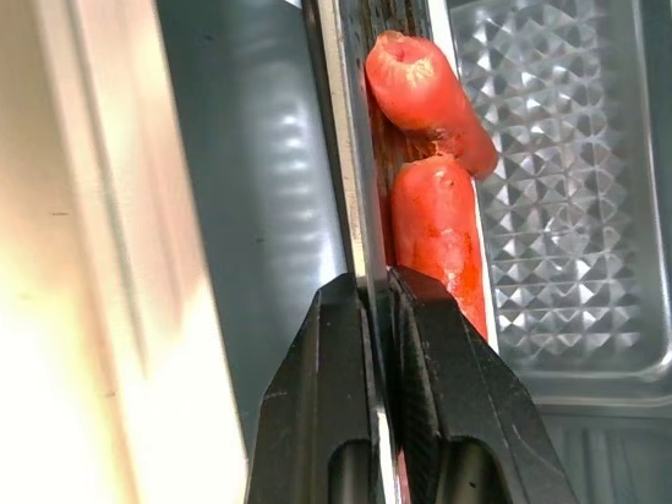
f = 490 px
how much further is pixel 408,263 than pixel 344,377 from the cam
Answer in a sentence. Along the optical axis, pixel 408,263 lies beyond pixel 344,377 by 3.8 centimeters.
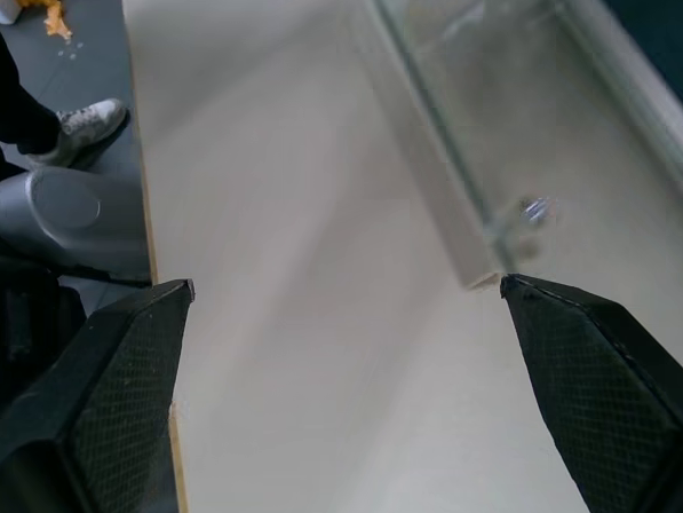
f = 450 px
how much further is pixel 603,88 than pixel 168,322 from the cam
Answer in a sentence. Along the optical axis, pixel 603,88 lies beyond pixel 168,322 by 16.4 centimeters.
